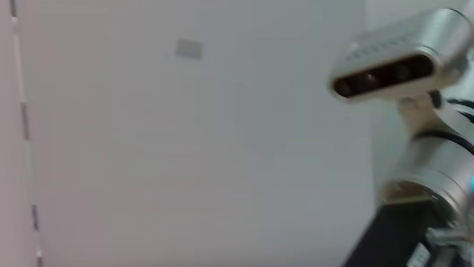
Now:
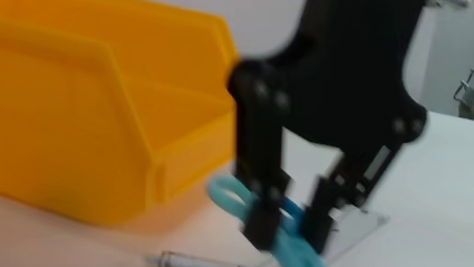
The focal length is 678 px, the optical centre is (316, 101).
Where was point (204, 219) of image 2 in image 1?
out of view
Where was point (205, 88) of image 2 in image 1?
out of view
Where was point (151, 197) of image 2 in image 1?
out of view
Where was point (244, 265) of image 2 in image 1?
out of view
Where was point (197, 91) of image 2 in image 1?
out of view
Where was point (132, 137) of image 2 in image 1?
out of view
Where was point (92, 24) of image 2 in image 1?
out of view
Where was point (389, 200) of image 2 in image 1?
out of view
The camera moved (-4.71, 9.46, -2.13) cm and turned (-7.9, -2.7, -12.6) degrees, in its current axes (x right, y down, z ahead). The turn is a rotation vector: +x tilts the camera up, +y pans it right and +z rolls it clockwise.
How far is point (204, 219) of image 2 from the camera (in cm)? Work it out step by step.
In image 1: out of view, so can't triangulate
Depth ≈ 45.0 cm
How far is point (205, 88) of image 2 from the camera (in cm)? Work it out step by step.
In image 1: out of view, so can't triangulate
Depth ≈ 49.8 cm
